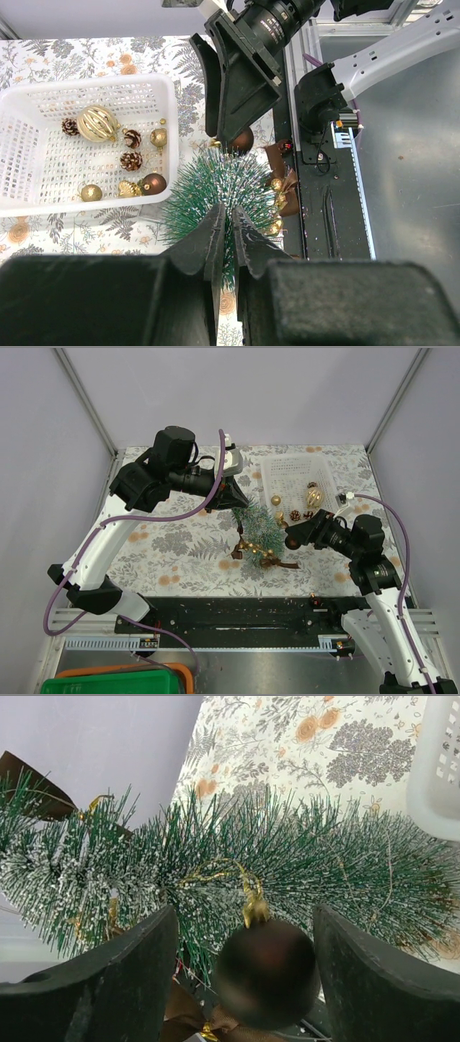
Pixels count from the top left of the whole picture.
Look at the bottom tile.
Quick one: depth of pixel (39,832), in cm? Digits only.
17.4

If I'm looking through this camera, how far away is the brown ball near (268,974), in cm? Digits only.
12.8

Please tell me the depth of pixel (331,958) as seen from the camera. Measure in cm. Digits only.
11.8

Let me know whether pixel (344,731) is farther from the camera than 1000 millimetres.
No.

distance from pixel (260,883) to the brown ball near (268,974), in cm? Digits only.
8.0

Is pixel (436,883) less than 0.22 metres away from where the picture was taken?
No.

